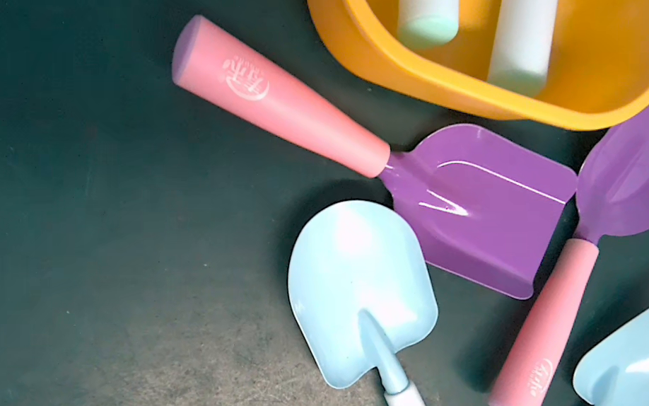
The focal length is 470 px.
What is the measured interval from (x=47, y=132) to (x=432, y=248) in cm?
18.6

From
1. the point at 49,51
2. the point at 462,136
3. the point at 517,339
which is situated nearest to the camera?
the point at 49,51

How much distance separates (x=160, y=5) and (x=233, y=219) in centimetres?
9.0

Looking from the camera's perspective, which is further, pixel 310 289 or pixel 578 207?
pixel 578 207

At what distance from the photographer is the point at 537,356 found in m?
0.261

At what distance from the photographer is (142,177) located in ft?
0.690

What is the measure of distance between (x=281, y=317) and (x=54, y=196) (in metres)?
0.116

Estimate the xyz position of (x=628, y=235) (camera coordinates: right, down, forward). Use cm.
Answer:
(18.5, 2.1, 30.4)

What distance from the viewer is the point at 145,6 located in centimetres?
20.7

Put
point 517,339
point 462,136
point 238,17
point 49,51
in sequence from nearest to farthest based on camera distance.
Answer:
point 49,51 → point 238,17 → point 462,136 → point 517,339

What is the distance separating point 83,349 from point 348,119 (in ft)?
0.515

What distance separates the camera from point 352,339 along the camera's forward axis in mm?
239

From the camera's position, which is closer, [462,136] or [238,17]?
[238,17]

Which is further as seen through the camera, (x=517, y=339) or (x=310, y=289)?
(x=517, y=339)

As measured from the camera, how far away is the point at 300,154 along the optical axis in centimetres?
23.2

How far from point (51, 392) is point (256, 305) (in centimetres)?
10.2

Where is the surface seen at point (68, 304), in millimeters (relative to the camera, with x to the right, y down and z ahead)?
(-116, 43, 204)

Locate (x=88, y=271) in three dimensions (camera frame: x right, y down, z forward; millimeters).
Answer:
(-107, 30, 206)

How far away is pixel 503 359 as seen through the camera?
0.282 metres

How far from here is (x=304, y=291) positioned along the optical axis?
0.223m

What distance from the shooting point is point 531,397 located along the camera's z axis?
0.837 feet

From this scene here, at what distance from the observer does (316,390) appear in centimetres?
24.5

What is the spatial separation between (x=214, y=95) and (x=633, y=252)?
0.270 m
